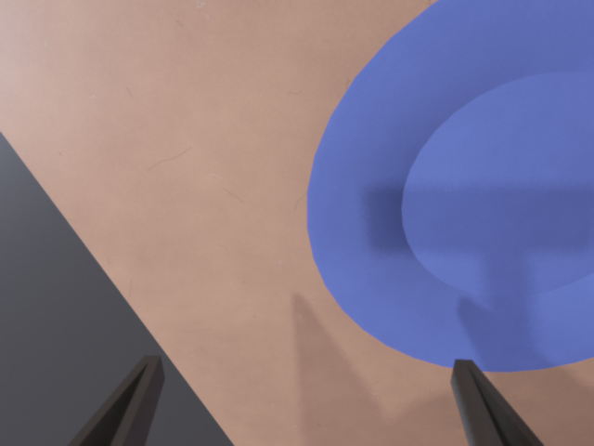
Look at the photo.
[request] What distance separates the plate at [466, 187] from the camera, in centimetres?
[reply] Approx. 19.3 cm.
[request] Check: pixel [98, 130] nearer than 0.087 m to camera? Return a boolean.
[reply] False
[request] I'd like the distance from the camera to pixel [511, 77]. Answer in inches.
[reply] Approx. 6.6 in.
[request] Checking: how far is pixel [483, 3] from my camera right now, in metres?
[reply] Approx. 0.148 m.
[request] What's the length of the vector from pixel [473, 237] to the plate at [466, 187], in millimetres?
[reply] Approx. 26 mm.
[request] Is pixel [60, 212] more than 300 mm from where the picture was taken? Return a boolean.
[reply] False
